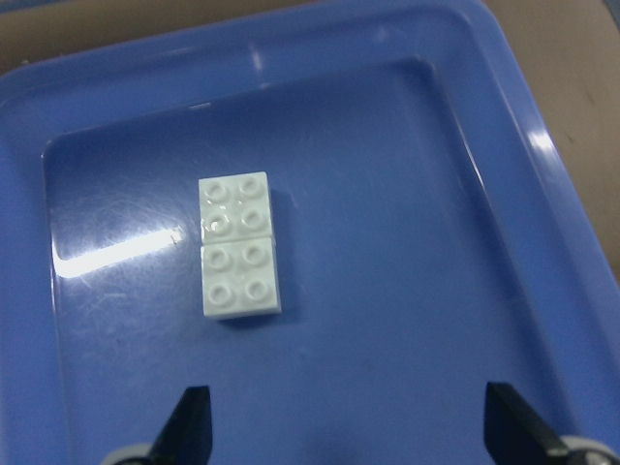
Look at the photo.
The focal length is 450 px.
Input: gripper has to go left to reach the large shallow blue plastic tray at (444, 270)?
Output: no
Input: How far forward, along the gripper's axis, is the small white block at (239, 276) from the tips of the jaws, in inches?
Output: 1.6 in
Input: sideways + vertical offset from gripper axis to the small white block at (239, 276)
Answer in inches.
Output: 1.7 in left and 1.3 in up
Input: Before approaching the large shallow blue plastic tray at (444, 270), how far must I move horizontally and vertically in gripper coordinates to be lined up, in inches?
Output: 2.0 in right and 1.3 in up
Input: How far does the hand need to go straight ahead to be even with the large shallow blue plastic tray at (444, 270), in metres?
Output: 0.060 m
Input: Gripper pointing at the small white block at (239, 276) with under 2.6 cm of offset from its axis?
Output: no
